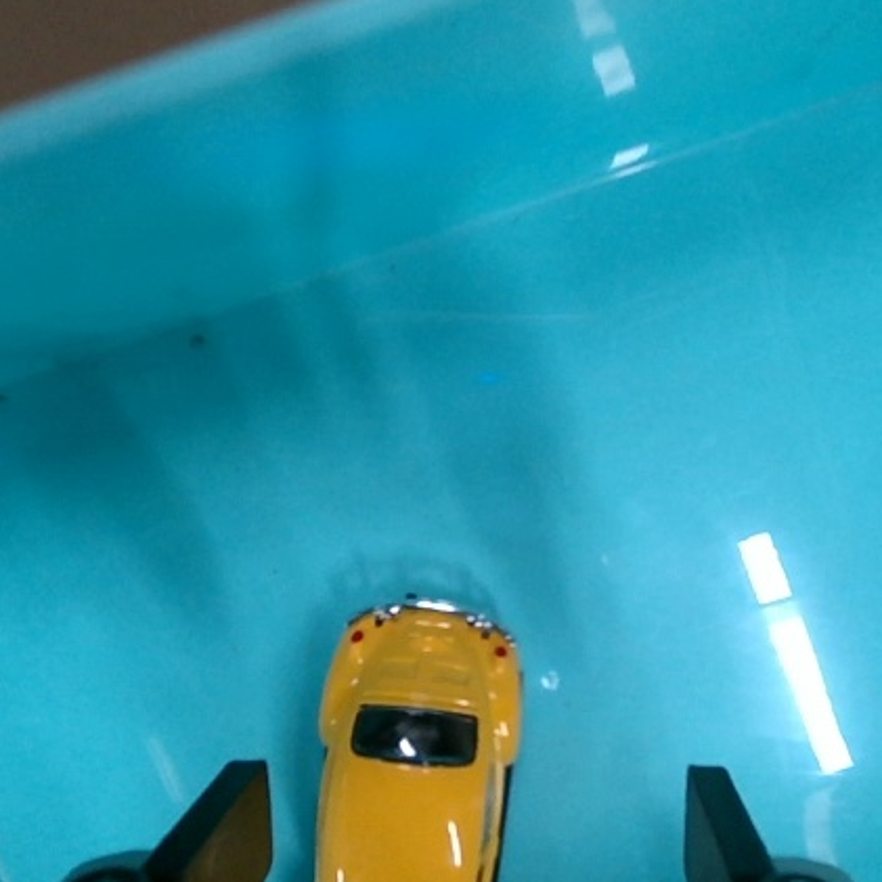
Operator: Lining up with the car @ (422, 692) — what's the left/right and up/down move for the gripper? I need it in centimetres.
Robot: Left: 1.4 cm / up: 1.7 cm.
Operator: Which way, and how far, should the hand shift sideways to be centered on the teal bin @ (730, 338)? I need it in centimetres.
Robot: Right: 5.6 cm.
Operator: From the tips of the fingers, how far forward along the approach axis is the car? I need it in centimetres.
Robot: 1.2 cm.
Operator: How far above or below the gripper's pointing line is the teal bin in the wrist camera image? I need it in centimetres.
Robot: Up: 9.4 cm.
